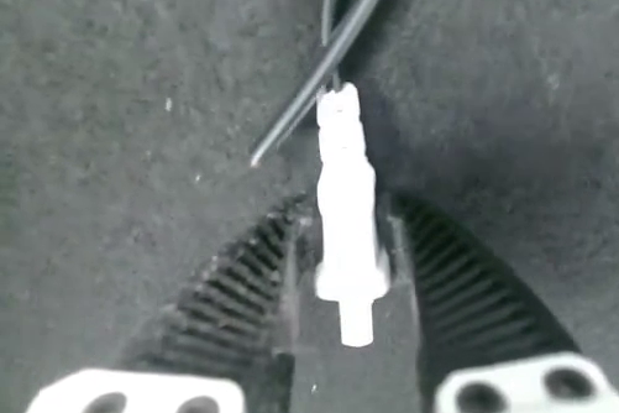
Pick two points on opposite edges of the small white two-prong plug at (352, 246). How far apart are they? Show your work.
Physical span ≈ 5.7 cm
Edges: (352, 84), (352, 346)
Span in the image = 346 - 84 = 262 px
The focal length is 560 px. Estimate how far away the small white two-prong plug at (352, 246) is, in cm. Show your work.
Distance = focal length × physical span / span in the image = 560 × 5.7 / 262 = 12.2 cm
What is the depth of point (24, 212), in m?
0.136
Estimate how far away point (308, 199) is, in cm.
12.4
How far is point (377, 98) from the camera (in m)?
0.113
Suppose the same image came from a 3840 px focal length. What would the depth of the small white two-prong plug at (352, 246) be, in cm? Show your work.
Distance = focal length × physical span / span in the image = 3840 × 5.7 / 262 = 83.5 cm
